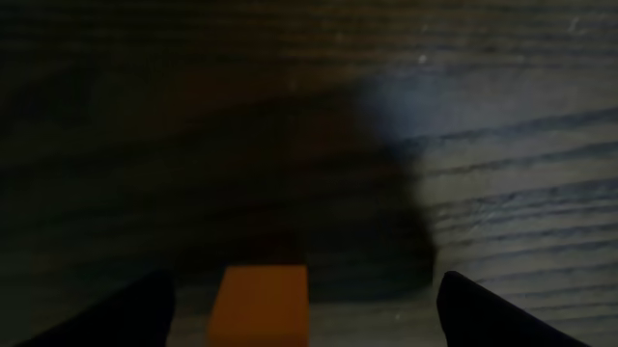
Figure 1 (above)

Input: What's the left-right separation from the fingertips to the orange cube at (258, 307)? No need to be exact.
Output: left 11 mm
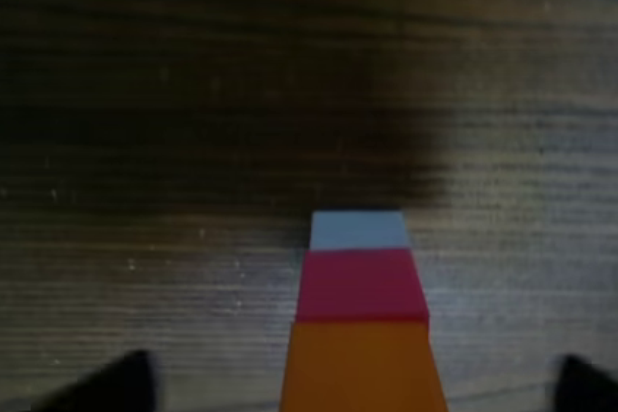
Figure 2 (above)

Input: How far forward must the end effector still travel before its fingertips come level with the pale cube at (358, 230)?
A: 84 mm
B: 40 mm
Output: B: 40 mm
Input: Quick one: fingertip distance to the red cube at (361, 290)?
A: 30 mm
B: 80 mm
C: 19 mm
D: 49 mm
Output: C: 19 mm
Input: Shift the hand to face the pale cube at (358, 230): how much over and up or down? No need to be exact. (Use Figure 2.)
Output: right 1 mm; up 13 mm
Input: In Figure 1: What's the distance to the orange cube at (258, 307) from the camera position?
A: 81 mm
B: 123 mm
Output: A: 81 mm
